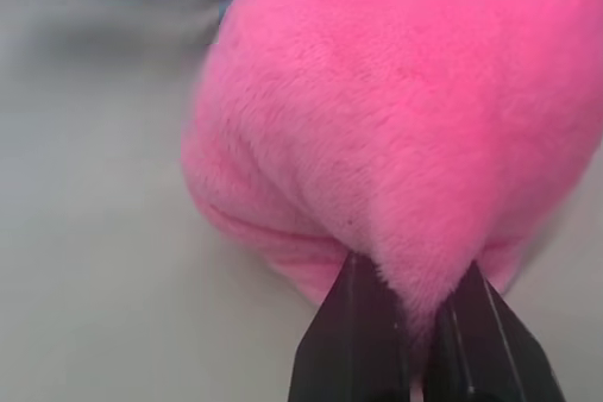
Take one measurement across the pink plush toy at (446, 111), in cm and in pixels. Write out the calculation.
True size ~ 7.4 cm
Endpoints: (223, 25), (586, 166)
Size in pixels = sqrt((586 - 223)**2 + (166 - 25)**2) = 389 px
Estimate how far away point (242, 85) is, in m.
0.076
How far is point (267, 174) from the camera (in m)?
0.081
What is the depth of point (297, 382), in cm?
6.1
